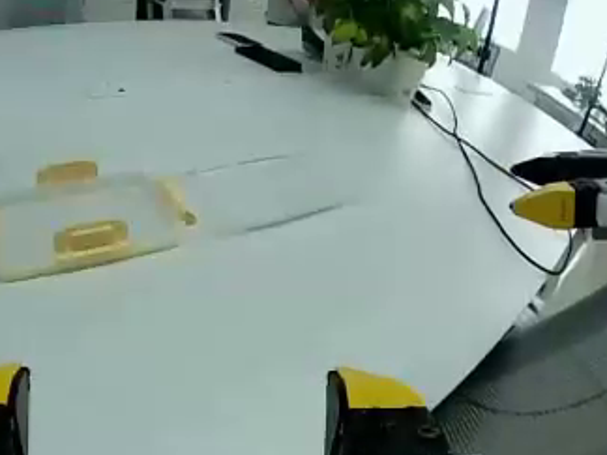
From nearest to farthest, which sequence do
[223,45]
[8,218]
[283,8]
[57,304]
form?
1. [57,304]
2. [8,218]
3. [223,45]
4. [283,8]

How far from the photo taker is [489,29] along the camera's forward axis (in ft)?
6.611

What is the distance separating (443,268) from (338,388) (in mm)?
334

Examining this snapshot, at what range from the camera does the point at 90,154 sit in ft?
1.278

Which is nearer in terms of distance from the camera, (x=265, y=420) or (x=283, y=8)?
(x=265, y=420)

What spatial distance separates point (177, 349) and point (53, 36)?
882mm

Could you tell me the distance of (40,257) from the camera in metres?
0.259

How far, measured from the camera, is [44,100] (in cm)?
46.4

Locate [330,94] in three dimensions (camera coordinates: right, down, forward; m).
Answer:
(0.063, -0.257, 0.758)

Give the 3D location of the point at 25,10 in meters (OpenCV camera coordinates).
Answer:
(-0.751, -0.627, 0.794)

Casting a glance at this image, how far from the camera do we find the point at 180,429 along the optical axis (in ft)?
0.677

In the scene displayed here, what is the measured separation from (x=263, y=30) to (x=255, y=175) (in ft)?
3.023

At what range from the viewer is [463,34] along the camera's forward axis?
0.742 m

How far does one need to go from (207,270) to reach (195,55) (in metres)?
0.631

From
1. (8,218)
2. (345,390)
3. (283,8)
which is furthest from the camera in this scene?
(283,8)

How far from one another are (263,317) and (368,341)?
0.284 ft

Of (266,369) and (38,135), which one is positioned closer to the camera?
(266,369)

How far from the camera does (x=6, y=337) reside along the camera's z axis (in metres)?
0.201

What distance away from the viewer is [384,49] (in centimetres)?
77.1

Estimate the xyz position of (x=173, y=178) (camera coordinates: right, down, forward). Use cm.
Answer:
(-13.5, -5.1, 39.5)

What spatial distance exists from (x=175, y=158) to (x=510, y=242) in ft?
1.492

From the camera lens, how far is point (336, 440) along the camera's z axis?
3.58 inches
